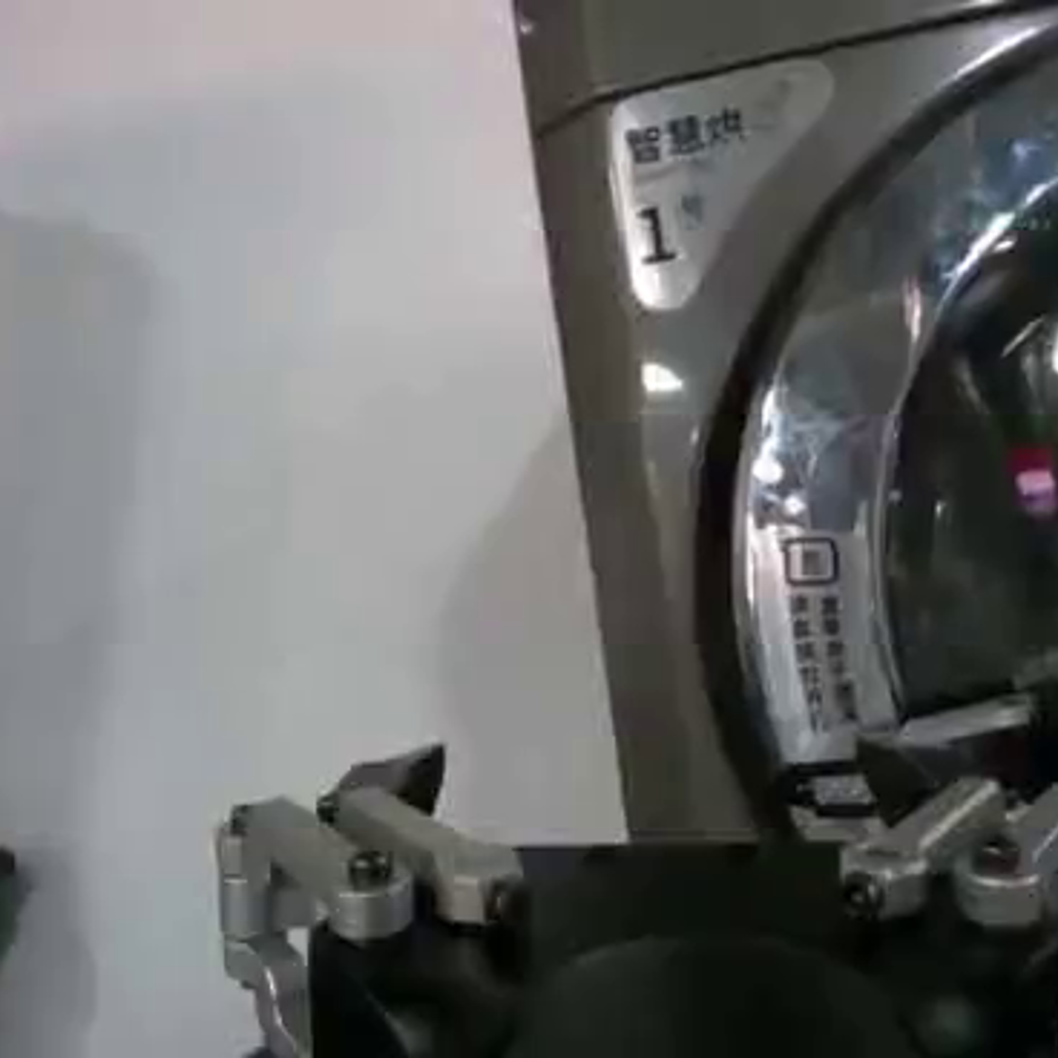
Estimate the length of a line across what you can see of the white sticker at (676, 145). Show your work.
Actual size ≈ 9.1 cm
Opposite edges: (618, 104), (749, 197)
Size in pixels = √((749 − 618)² + (197 − 104)²) = 161 px
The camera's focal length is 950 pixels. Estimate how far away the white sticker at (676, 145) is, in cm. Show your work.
Depth = focal length × actual size / size in pixels = 950 × 9.1 / 161 = 53.7 cm
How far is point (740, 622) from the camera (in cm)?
45.0
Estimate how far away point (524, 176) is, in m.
1.33
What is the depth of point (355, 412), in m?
1.32
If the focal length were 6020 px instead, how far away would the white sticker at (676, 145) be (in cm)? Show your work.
Depth = focal length × actual size / size in pixels = 6020 × 9.1 / 161 = 340.3 cm
